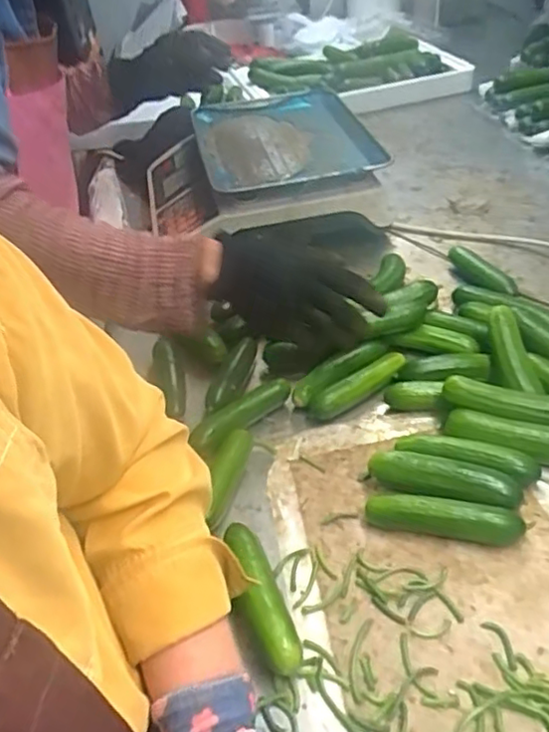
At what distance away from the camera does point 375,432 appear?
606 mm

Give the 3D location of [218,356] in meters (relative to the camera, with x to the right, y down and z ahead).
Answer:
(-0.062, -0.011, 0.699)

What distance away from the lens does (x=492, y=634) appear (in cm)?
45.2

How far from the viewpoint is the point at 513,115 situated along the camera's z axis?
1147 mm

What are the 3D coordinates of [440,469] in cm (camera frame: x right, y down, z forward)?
(13.9, 8.7, 53.2)

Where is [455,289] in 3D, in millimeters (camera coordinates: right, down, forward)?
(216, -91, 752)

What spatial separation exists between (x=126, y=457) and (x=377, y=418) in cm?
30.8

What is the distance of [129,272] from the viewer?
23.15 inches

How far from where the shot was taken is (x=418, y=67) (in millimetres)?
1342

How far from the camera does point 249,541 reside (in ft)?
1.628

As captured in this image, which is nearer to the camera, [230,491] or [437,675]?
[437,675]

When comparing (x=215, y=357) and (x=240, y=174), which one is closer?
(x=215, y=357)

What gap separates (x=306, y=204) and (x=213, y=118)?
29.8 centimetres

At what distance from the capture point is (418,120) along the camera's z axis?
1.240 m

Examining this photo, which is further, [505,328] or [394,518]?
[505,328]

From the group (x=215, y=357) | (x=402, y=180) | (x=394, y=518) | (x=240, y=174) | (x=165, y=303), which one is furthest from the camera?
(x=402, y=180)

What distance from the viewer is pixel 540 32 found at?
4.456 ft

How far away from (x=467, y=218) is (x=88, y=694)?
0.807 meters

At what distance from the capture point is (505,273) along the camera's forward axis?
780 mm

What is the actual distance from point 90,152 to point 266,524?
83.2 cm

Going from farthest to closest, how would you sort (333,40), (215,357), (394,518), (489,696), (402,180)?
(333,40)
(402,180)
(215,357)
(394,518)
(489,696)

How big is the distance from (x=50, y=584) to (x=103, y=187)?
0.890 metres

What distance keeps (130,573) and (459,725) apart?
23.2cm
